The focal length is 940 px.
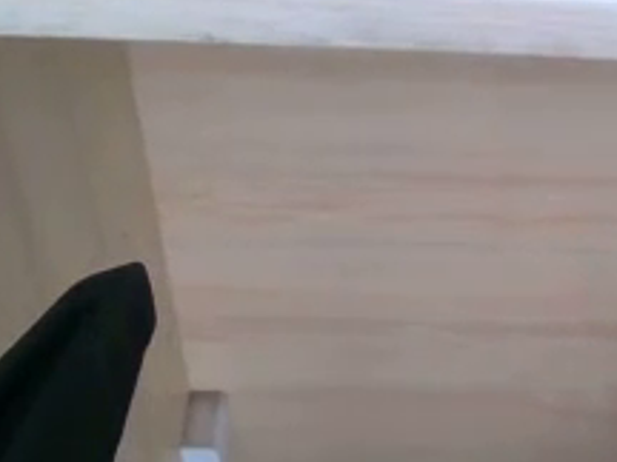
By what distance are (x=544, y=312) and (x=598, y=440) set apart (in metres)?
0.25

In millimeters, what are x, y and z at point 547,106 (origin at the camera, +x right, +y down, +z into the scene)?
(207, -106, 801)

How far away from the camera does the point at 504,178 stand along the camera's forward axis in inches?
33.52

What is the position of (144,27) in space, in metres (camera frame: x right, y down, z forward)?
(-0.041, -0.052, 0.256)

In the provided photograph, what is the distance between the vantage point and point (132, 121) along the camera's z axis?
80.2cm

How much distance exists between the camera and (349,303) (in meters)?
0.96

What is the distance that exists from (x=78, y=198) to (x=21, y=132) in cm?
10.1

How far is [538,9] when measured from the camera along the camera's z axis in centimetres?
24.2

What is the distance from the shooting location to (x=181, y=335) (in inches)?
39.51

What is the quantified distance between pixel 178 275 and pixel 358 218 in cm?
19.2

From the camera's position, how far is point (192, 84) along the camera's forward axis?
0.80 meters

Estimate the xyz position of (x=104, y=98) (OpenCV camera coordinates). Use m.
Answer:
(-0.145, -0.093, 0.718)

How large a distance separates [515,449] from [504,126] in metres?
0.49

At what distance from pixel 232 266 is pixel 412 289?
7.13 inches

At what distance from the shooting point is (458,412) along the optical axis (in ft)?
3.53

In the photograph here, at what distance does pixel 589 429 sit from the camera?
43.07 inches

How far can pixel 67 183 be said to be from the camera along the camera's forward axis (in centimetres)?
63.1
